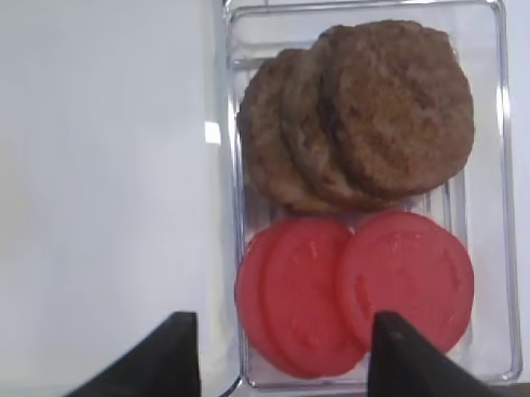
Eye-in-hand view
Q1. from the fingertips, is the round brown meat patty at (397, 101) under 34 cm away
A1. yes

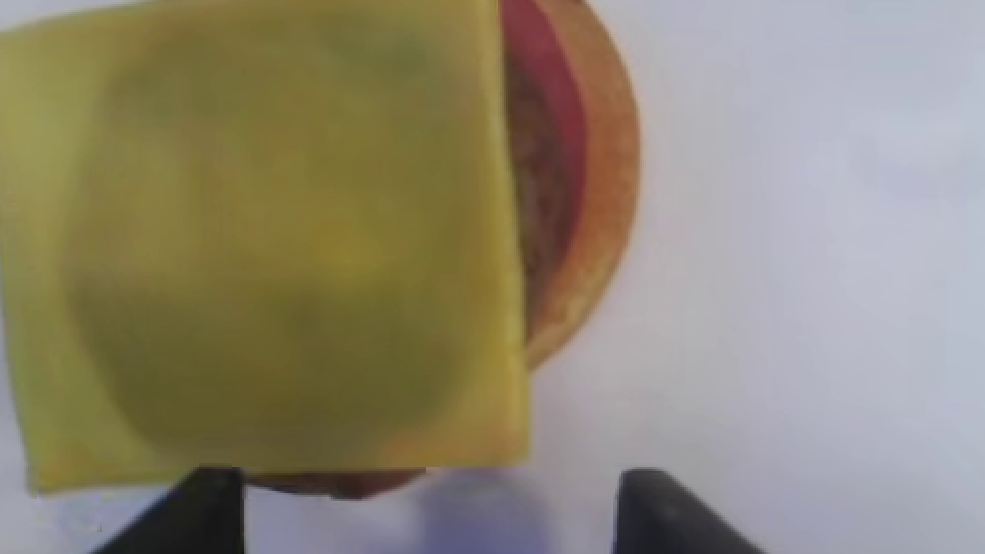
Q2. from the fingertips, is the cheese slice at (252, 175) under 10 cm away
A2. yes

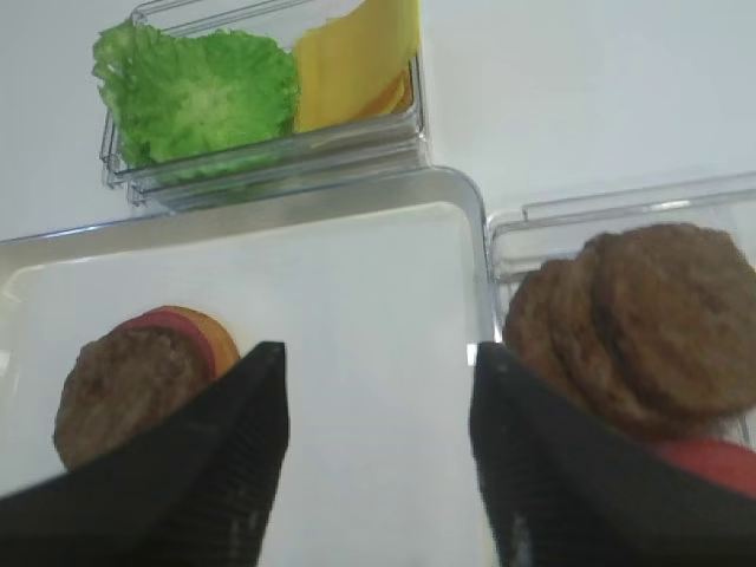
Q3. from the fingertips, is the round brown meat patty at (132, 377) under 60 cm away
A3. yes

